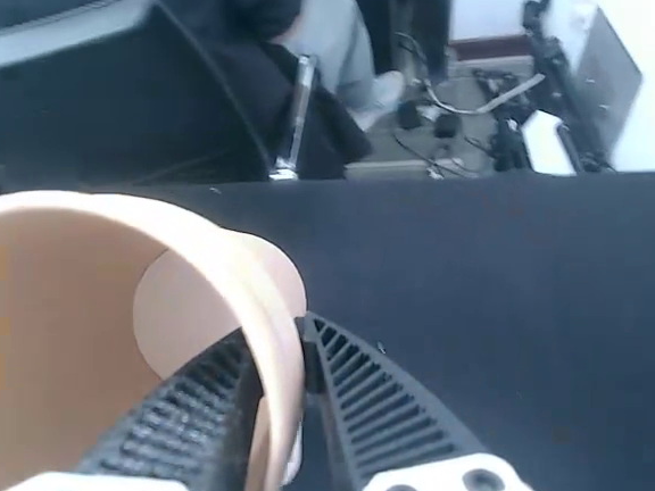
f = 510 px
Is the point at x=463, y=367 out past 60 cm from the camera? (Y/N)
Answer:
N
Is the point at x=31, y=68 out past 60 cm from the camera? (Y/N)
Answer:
N
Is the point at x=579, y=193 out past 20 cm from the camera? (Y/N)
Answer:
Y
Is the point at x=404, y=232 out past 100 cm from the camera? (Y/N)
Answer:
N
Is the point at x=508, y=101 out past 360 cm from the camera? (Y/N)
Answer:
N
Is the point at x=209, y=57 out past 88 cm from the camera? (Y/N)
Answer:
N
